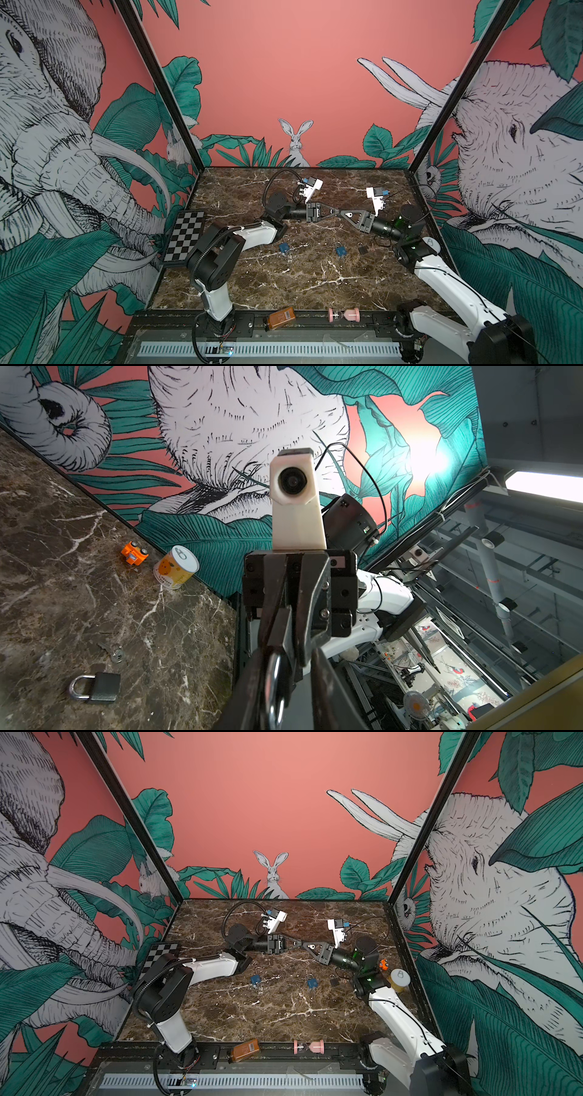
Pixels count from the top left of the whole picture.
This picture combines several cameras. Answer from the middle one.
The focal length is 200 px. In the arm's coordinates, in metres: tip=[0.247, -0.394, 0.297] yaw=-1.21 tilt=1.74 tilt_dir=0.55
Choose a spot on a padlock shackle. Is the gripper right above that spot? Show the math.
Padlock shackle: at (273, 683)
Going straight down, the gripper lands at: (283, 659)
Offset right in the picture ≈ -0.003 m
Offset up in the picture ≈ -0.014 m
Picture right, in the arm's axes = (cos(yaw), sin(yaw)) = (cos(-1.21), sin(-1.21)) = (0.353, -0.936)
Picture up, in the arm's axes = (-sin(yaw), cos(yaw)) = (0.936, 0.353)
Move = offset right × picture right + offset up × picture up = -0.003 × (0.353, -0.936) + (-0.014) × (0.936, 0.353) = (-0.014, -0.002) m
Goal = tip + move = (0.247, -0.394) + (-0.014, -0.002) = (0.233, -0.396) m
Length of the move = √((-0.014)² + (-0.002)²) = 0.014 m
Lined up (within 0.02 m)? 0.014 < 0.02, so yes
